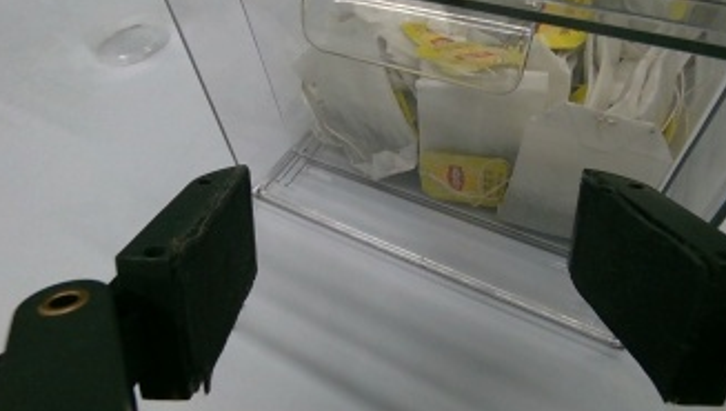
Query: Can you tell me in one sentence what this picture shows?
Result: Two dark gripper fingers are in front of a clear container holding tea bags with yellow tags, on a pale surface.
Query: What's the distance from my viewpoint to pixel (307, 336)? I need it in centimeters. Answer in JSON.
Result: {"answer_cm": 17.3}
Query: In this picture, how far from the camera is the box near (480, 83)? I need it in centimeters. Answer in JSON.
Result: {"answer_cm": 14.1}
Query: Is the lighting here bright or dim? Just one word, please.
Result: Dim
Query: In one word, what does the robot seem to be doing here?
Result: Reaching
